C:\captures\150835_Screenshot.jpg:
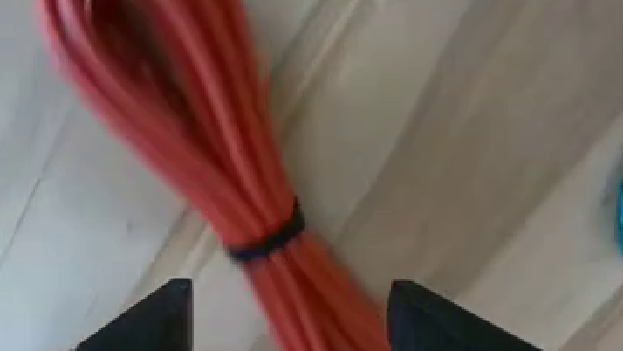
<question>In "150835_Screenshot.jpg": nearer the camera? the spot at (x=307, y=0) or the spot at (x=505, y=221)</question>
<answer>spot at (x=307, y=0)</answer>
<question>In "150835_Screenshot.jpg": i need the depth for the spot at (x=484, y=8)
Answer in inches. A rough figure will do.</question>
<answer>5</answer>
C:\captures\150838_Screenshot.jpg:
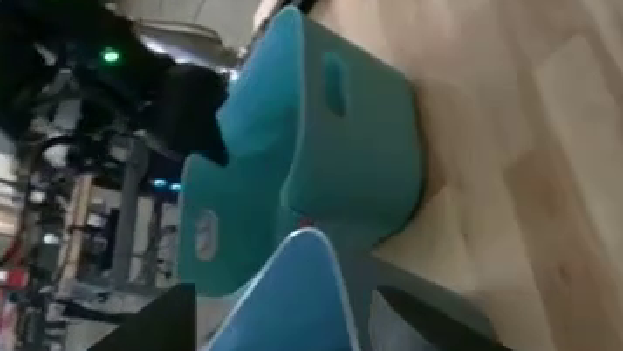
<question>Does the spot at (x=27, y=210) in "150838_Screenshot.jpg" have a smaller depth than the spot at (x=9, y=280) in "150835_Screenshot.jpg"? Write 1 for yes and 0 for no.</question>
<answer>0</answer>
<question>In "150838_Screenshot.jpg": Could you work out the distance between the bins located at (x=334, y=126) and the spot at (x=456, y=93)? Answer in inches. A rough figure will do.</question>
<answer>4</answer>
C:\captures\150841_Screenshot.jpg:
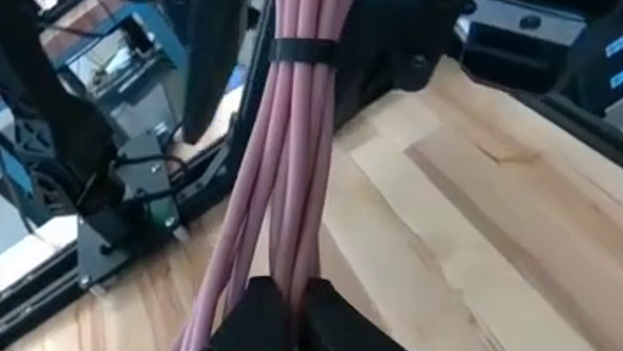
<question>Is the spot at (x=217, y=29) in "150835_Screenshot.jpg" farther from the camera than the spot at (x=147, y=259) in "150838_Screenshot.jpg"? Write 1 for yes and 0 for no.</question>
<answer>0</answer>
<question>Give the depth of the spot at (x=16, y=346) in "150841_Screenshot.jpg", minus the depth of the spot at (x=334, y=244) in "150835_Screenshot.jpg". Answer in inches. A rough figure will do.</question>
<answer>17</answer>
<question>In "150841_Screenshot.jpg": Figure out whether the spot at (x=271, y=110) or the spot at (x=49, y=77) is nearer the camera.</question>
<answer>spot at (x=271, y=110)</answer>
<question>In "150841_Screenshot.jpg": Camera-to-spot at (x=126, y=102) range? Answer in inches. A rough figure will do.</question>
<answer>99</answer>
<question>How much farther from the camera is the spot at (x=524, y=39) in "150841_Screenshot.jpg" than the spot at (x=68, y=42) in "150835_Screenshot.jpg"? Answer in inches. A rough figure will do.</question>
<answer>4</answer>
